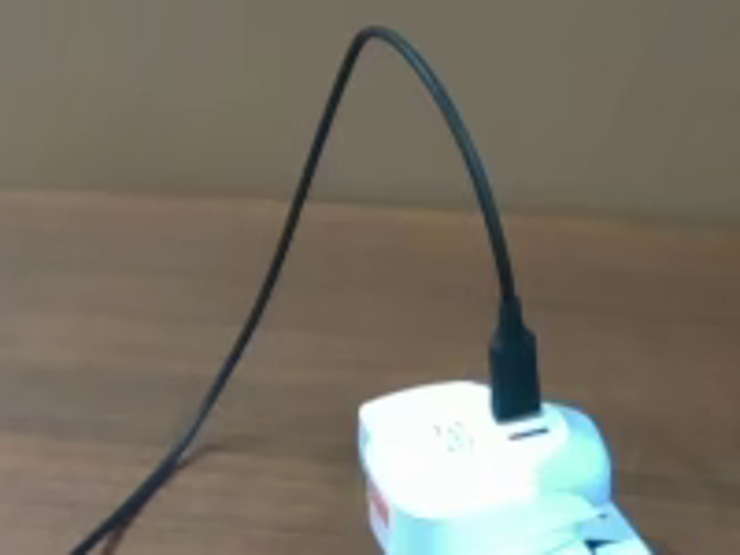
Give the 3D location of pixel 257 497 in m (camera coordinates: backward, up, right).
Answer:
(-0.427, -0.077, -0.039)

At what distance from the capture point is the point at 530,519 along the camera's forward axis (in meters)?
0.340

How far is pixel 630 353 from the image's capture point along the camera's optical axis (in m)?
0.505

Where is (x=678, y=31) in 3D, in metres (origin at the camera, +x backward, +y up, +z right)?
(-0.587, 0.123, 0.155)

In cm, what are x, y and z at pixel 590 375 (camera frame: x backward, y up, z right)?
(-49.1, -4.0, 9.1)

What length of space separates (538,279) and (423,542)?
0.252m

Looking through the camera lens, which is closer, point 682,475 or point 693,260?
point 682,475

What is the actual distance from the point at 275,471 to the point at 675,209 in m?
0.293

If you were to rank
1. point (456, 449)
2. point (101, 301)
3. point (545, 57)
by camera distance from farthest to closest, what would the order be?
1. point (545, 57)
2. point (101, 301)
3. point (456, 449)

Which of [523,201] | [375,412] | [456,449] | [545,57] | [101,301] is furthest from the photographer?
[523,201]

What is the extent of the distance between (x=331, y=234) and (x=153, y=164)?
12.1cm

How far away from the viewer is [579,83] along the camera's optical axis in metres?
0.610

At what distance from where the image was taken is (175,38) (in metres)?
0.643

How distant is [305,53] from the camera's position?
0.632 metres

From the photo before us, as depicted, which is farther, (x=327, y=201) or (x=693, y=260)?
(x=327, y=201)

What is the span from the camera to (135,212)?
66.0 centimetres

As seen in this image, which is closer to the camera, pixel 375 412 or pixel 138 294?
pixel 375 412

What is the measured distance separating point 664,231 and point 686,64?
0.085 meters

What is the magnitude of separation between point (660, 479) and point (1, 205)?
1.337ft

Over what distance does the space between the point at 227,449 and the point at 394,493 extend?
0.427 feet

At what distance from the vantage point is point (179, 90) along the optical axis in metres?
0.656

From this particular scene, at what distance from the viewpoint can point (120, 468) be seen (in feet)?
1.467

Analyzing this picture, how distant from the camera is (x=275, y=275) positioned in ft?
1.910
